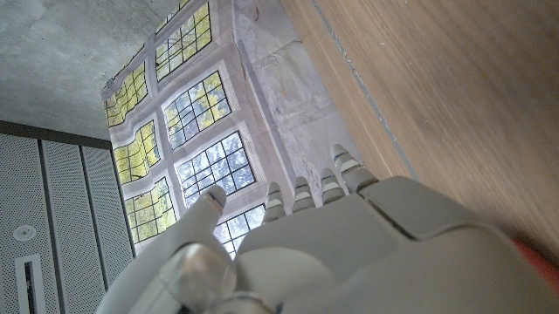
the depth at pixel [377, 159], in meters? 0.40 m.
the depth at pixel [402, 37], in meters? 0.16 m.
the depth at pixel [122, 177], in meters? 0.81 m.
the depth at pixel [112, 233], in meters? 1.21 m.
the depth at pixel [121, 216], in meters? 1.30 m.
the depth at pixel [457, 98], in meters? 0.14 m.
